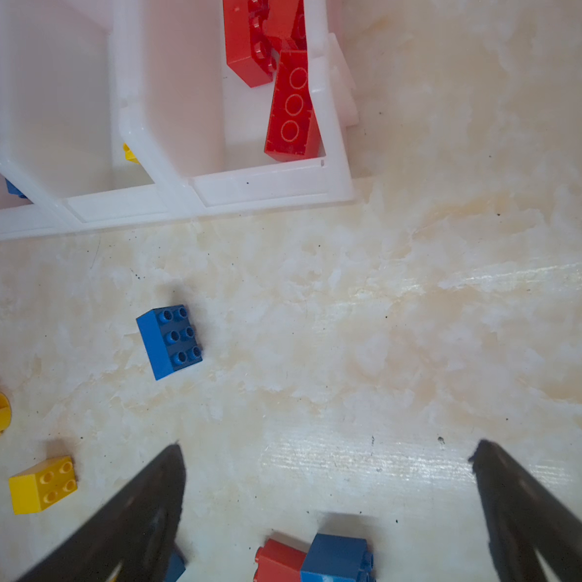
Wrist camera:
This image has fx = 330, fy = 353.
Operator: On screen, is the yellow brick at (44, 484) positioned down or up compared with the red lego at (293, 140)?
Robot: Down.
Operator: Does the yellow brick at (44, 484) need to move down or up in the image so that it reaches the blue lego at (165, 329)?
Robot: Up.
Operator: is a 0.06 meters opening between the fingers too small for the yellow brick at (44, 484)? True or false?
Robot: False.
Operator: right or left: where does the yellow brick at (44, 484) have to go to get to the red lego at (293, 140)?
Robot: Right.
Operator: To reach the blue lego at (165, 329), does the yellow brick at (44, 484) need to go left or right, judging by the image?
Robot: Right.
